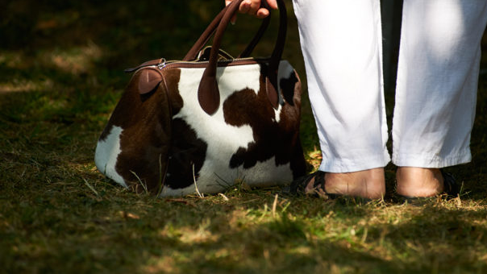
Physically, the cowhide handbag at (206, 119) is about 35 centimetres in length.
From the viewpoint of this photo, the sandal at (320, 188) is 136 centimetres away.
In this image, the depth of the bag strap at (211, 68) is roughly 138 centimetres.
